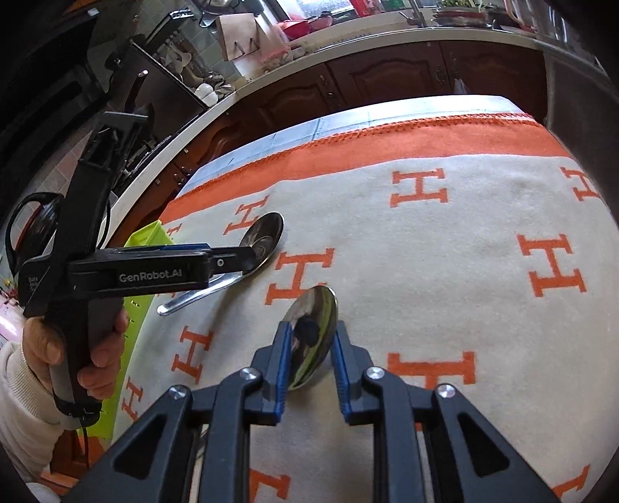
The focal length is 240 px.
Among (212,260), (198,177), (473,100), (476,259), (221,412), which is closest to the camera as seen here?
(221,412)

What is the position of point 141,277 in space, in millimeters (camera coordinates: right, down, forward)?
(-85, 5, 98)

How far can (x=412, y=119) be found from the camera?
234mm

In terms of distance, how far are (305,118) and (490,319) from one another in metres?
0.852

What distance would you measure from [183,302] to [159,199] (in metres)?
0.483

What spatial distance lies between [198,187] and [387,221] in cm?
36.2

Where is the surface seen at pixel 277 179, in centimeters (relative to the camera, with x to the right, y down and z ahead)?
(-3.9, -10.3, 26.3)

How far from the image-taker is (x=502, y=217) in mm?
119

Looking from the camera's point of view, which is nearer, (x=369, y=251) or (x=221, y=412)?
(x=221, y=412)

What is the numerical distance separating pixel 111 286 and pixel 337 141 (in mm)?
274

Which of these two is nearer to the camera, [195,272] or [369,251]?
[195,272]

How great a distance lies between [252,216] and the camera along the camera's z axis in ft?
0.787

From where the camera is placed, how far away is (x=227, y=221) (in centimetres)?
25.9

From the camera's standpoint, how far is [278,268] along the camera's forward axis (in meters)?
0.180

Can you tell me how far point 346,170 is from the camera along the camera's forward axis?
0.711 feet

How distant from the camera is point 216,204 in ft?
0.998

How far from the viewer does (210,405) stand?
0.213ft
